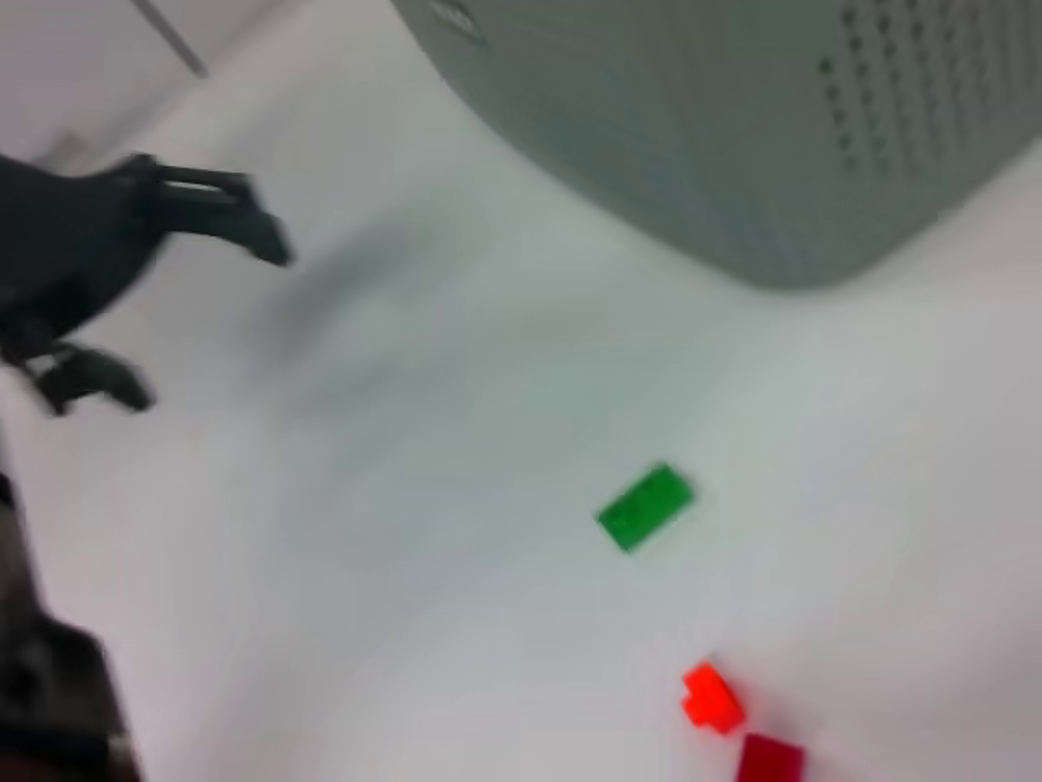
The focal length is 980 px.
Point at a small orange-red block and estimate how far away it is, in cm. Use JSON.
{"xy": [712, 698], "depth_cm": 30.1}
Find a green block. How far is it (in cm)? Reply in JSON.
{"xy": [647, 505], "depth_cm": 35.5}
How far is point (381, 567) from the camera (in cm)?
40.1
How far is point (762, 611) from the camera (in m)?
0.32
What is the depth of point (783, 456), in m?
0.34
